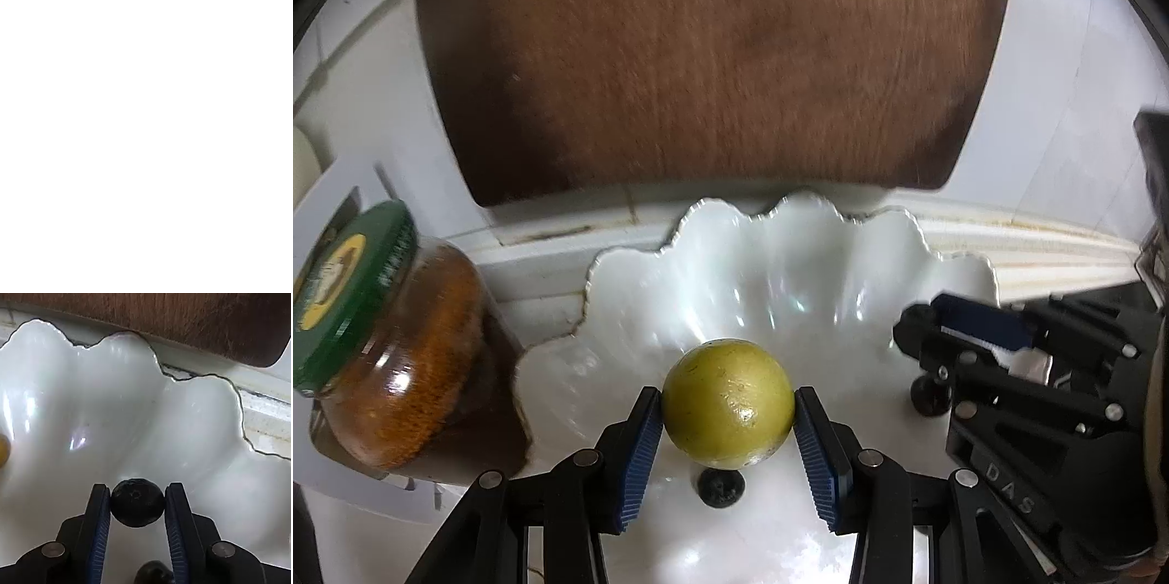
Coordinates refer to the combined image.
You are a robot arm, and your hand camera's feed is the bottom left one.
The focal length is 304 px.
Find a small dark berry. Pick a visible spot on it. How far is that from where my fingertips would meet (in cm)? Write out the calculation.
Where the fingertips would meet: pixel (139, 494), depth ≈ 12.9 cm
Small dark berry: pixel (137, 502), depth ≈ 11.8 cm
Ahead = object depth - fingertip depth = 11.8 - 12.9 = -1.1 cm
Right of the fingertips ≈ -0.1 cm
Down from the fingertips ≈ 0.1 cm
Straight-line distance = √(ahead² + right² + down²) = √((-1.1)² + (-0.1)² + 0.1²) = 1.1 cm
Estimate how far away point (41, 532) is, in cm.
16.8
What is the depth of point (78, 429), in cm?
19.7
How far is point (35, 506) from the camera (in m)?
0.178
